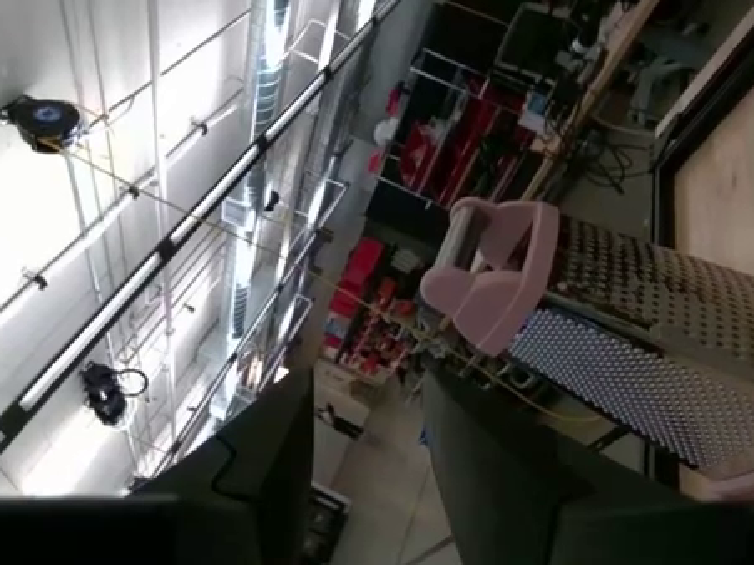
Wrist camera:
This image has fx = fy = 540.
Q: In the left-right direction, how far is the grater @ x=652, y=333 from the fingers?
A: The horizontal offset in the image from the tool tip to the grater @ x=652, y=333 is 189 mm right.
Q: Find the distance between the grater @ x=652, y=333 and the camera.
A: In this image, the depth of the grater @ x=652, y=333 is roughly 325 mm.
